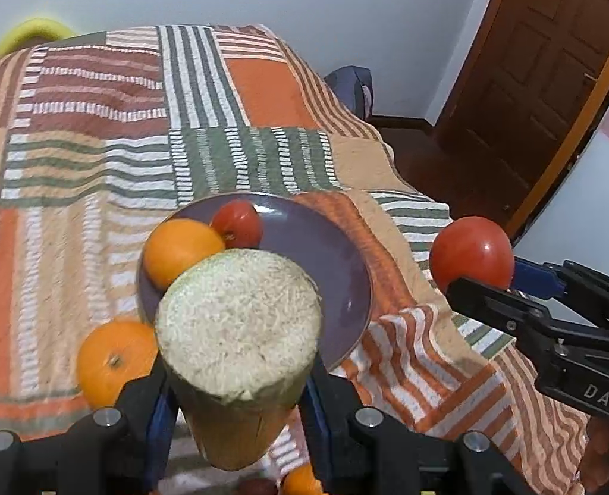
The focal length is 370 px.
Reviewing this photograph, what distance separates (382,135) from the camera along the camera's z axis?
6.558ft

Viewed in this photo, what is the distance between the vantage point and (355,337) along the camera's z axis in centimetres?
27.3

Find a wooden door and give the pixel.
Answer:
(555, 38)

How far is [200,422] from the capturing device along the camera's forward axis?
0.276 feet

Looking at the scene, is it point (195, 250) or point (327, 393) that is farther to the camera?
point (195, 250)

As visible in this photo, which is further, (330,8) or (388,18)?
(388,18)

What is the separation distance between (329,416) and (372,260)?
28.6 centimetres

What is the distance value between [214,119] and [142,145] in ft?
0.333

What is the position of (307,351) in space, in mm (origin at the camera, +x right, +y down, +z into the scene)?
(1, 22, 76)

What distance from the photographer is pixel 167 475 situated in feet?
0.586

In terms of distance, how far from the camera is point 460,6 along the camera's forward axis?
1593 millimetres

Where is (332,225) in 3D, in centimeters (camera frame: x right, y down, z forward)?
(2.7, -2.1, 34.8)

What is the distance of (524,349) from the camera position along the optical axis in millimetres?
130

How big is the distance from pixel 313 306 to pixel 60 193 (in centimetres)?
33.6

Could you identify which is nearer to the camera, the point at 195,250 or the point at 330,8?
the point at 195,250

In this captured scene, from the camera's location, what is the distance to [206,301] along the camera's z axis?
3.17 inches

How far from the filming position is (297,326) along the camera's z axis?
0.079m

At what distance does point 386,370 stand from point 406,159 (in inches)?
72.13
